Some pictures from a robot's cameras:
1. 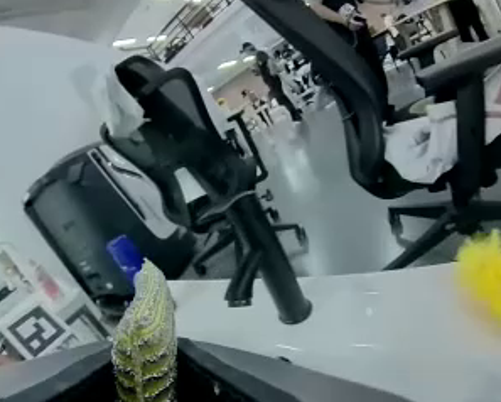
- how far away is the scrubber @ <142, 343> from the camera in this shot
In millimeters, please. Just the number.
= 68
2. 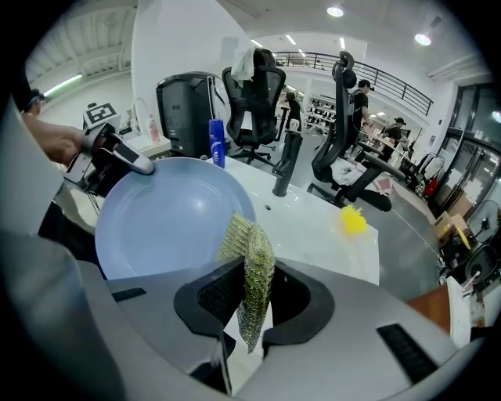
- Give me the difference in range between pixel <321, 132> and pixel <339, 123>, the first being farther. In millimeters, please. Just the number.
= 3530
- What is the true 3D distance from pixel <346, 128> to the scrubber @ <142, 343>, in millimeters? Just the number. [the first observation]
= 833
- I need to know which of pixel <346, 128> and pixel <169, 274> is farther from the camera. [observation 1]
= pixel <169, 274>
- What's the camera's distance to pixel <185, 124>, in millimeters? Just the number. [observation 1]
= 1057
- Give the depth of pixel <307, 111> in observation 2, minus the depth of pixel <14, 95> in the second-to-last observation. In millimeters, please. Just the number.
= 2521
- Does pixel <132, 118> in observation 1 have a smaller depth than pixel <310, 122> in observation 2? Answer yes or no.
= Yes
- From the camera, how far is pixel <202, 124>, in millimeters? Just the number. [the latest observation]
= 1124
